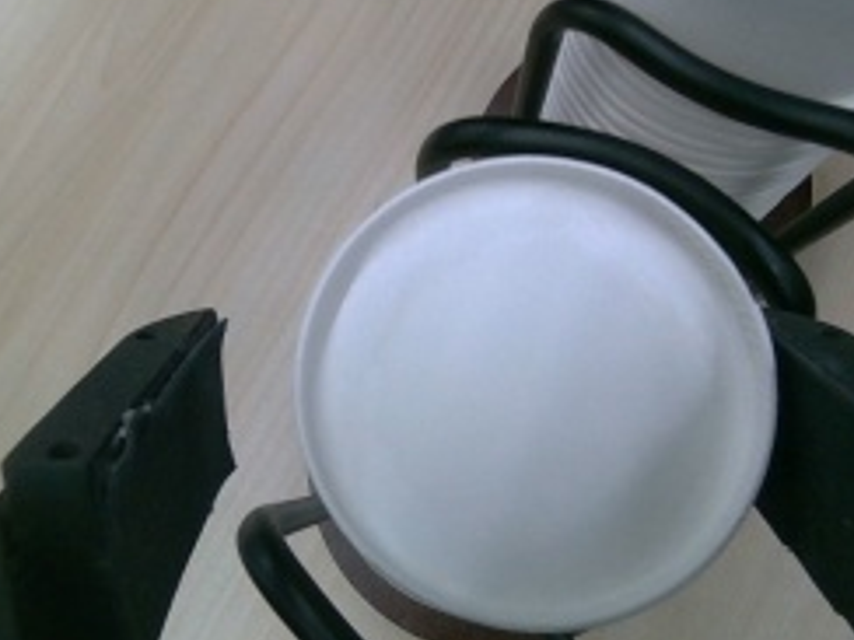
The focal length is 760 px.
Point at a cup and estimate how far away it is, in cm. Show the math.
Pixel: (537, 372)
Edges: (299, 395), (775, 395)
Span in pixels = 775 - 299 = 476 px
Physical span ≈ 5.0 cm
Distance = focal length · physical span / span in pixels = 760 · 5.0 / 476 = 8.0 cm
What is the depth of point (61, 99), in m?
0.267
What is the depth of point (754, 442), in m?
0.077
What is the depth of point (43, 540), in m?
0.067
